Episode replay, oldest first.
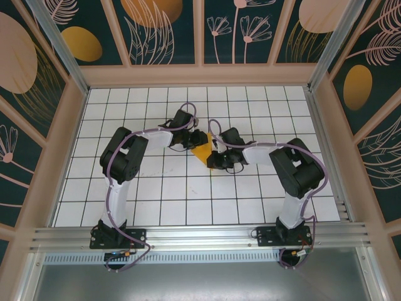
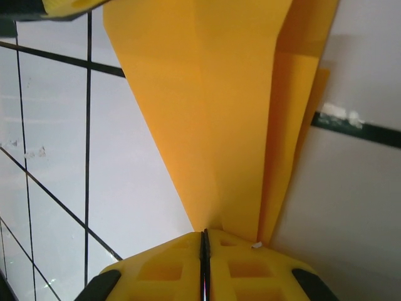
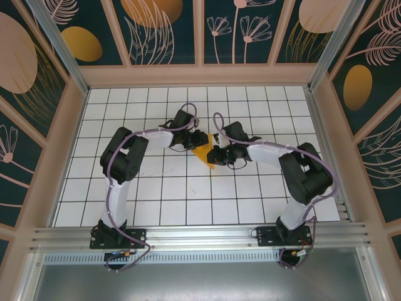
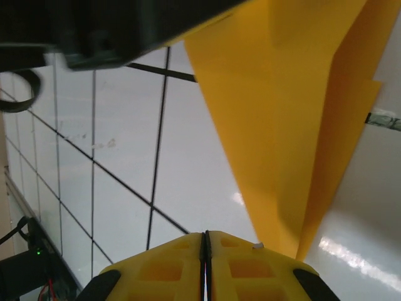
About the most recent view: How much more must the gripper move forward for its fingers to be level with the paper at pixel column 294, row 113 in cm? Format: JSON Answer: {"answer_cm": 3.6}
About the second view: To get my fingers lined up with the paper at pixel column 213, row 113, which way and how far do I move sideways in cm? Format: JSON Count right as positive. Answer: {"right_cm": 0.2}
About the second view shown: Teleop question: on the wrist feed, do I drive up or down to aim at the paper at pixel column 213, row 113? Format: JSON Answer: {"answer": "up"}
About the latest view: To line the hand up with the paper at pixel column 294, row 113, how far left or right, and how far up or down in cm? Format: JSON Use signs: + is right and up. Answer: {"right_cm": 3.9, "up_cm": 4.0}
